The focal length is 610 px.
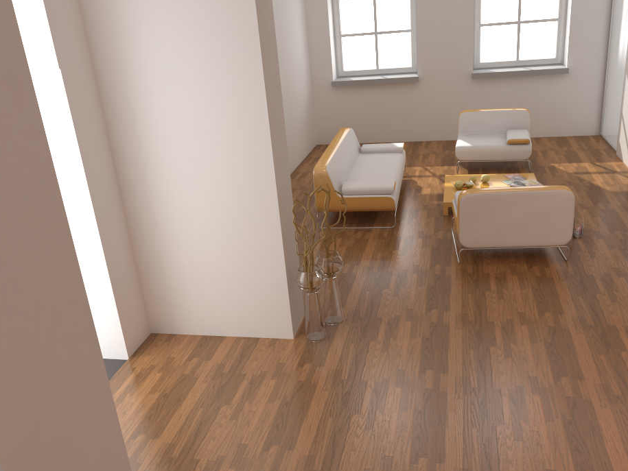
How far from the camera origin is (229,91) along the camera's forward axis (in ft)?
12.3

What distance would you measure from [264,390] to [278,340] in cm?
59

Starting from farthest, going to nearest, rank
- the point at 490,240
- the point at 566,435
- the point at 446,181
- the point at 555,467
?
the point at 446,181, the point at 490,240, the point at 566,435, the point at 555,467

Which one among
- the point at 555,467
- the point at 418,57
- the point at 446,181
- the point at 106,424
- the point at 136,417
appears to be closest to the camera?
the point at 106,424

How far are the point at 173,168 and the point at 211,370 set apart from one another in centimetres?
137

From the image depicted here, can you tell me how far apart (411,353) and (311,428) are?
956mm

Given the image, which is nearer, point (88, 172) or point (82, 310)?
point (82, 310)

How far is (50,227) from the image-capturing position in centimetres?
176

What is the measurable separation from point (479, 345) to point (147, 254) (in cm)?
239

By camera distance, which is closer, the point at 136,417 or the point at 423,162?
the point at 136,417

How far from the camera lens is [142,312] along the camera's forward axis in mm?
4481

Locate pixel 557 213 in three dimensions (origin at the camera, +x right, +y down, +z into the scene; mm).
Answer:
(1980, -178, 4948)

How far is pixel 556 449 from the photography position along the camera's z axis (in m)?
3.11

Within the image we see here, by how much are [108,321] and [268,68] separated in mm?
2040

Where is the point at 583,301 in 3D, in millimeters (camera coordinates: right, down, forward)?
(1992, 488, 4500)

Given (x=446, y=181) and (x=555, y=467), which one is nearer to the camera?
(x=555, y=467)

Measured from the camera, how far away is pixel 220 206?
407 cm

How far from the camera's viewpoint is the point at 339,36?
9576 millimetres

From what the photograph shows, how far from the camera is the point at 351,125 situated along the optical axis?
383 inches

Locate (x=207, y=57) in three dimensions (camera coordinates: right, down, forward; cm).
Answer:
(-65, -108, 371)

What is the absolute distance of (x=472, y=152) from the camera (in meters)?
7.64

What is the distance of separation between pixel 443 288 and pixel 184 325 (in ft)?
6.72

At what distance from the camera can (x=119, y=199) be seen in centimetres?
418
